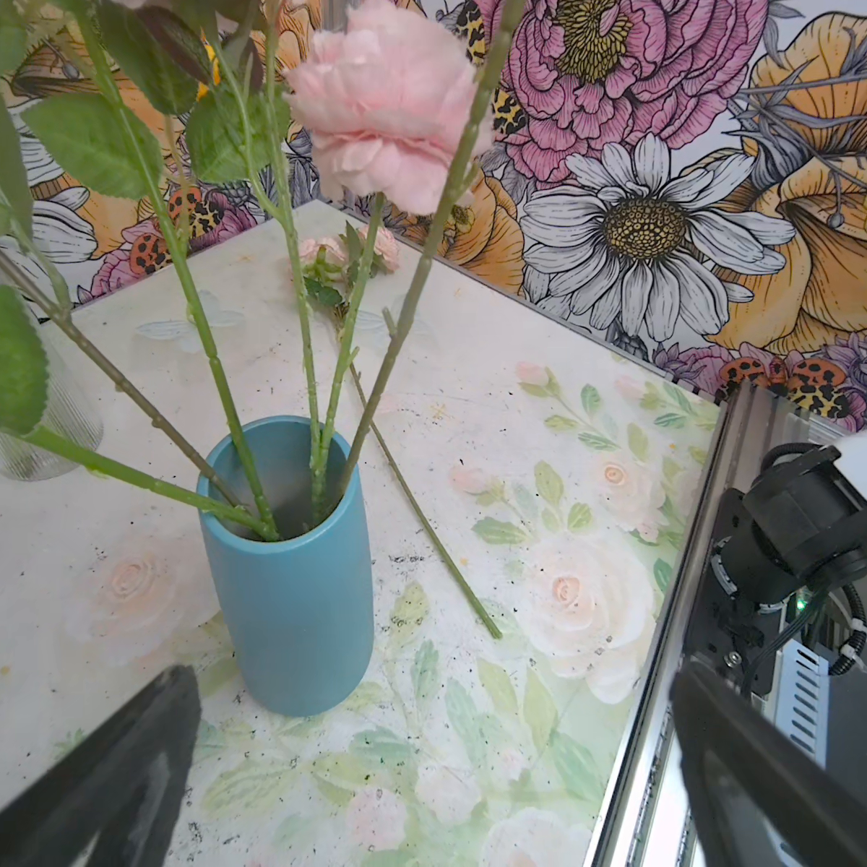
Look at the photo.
> Which direction, right or left, would you tug the blue vase to get it nearer the middle of the image?
Right.
> In a list sorted by increasing x-coordinate, would an object exactly at the image centre come before or after the blue vase?
After.
